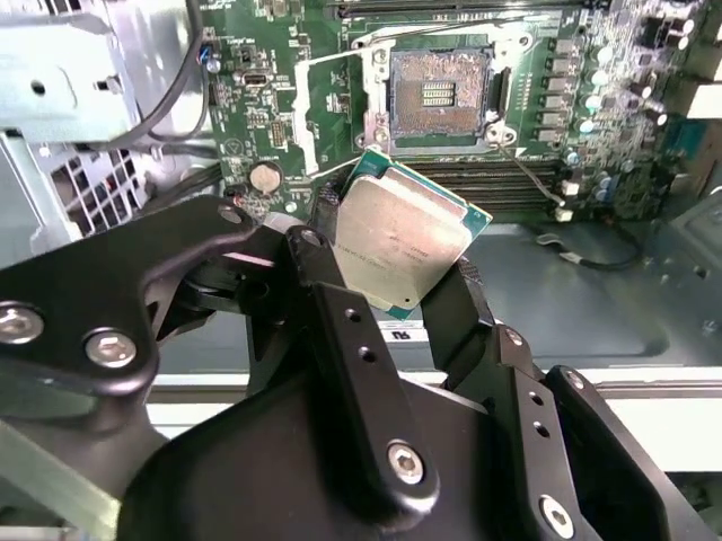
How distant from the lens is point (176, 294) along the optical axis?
10.3 cm

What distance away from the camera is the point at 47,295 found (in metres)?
0.07

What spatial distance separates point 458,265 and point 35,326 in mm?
120

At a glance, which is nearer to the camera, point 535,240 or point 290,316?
point 290,316

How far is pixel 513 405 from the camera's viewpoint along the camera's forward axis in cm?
9.1

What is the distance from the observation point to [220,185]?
32.5cm

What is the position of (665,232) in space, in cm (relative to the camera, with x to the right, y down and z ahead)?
(18.6, -2.1, 26.9)

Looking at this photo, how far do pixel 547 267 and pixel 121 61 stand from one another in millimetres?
260

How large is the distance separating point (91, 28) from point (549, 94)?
0.24m

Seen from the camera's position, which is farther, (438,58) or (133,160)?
(133,160)

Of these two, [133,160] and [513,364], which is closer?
[513,364]

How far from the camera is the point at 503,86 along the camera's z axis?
266mm

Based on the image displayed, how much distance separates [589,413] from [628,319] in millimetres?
163

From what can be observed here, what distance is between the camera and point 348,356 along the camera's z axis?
78mm

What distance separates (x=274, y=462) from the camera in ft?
0.20

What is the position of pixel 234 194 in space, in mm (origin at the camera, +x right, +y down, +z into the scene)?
(-84, -49, 300)

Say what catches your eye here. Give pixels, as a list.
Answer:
- cpu cover [299,107]

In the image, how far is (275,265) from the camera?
0.11 m
